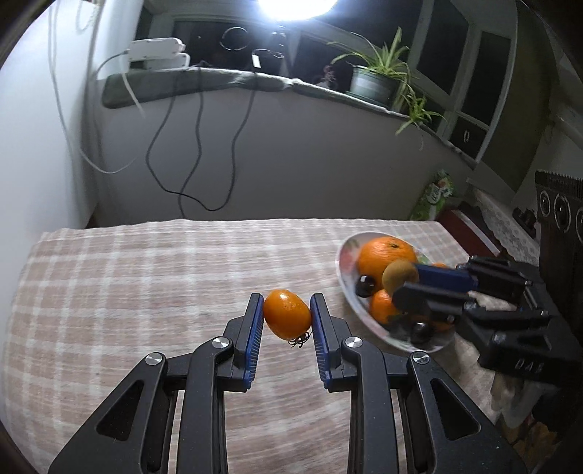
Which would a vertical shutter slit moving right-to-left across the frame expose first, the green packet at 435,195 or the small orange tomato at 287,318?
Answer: The green packet.
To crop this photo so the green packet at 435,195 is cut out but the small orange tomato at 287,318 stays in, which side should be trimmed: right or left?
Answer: Right.
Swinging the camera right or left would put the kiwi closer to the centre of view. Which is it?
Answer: Right.
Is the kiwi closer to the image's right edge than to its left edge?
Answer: Yes.
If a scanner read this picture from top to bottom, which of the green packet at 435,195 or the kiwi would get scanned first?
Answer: The green packet.
